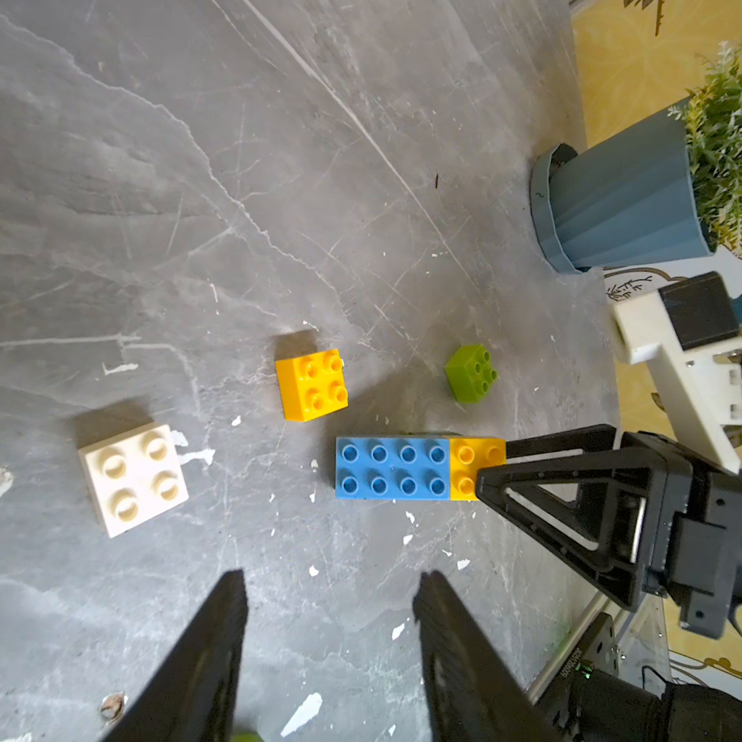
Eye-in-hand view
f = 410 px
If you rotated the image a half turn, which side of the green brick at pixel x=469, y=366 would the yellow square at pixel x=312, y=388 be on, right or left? Right
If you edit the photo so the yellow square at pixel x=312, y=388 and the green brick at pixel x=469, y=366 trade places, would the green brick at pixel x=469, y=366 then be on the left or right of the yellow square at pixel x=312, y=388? Left
